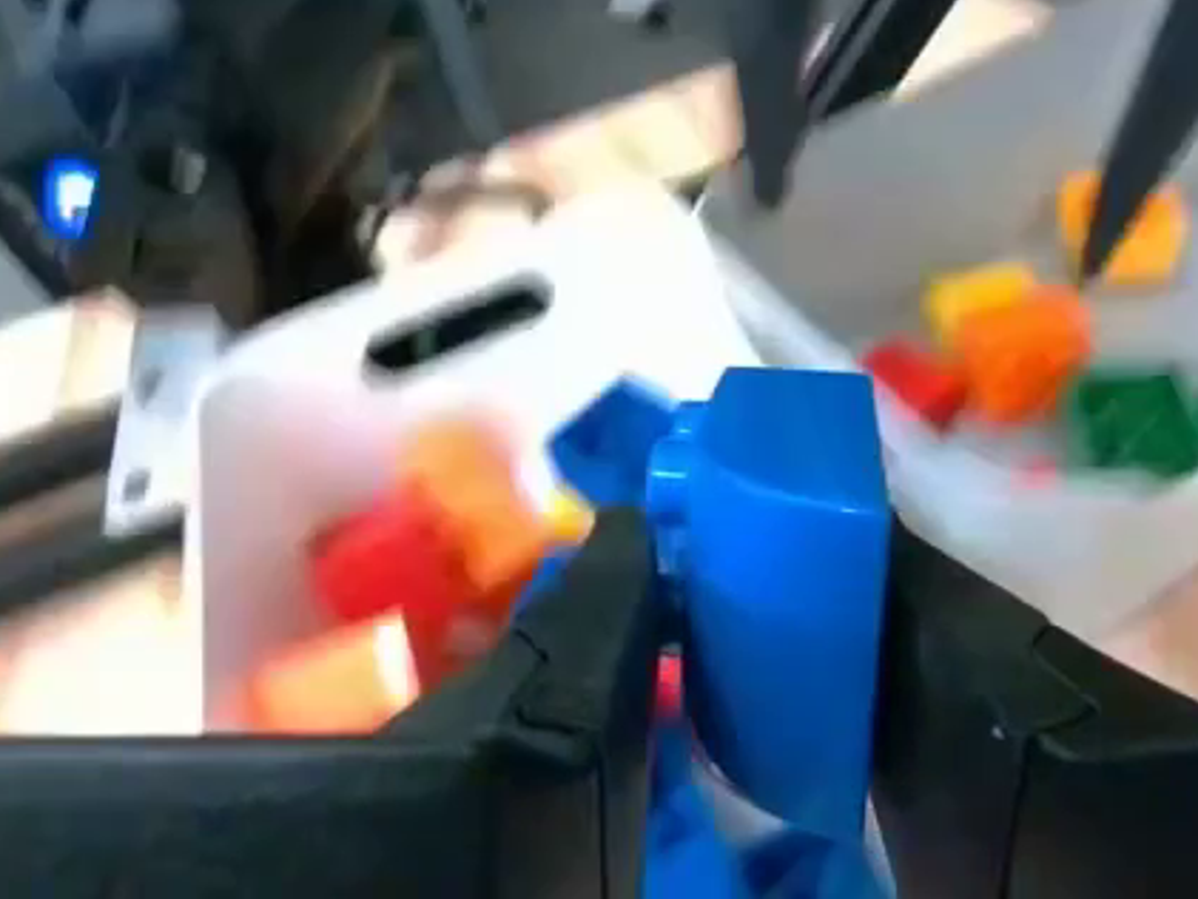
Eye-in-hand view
Planning a pinch grasp on the squarish block near (1022, 342): how wide is it?
roughly 3.4 cm
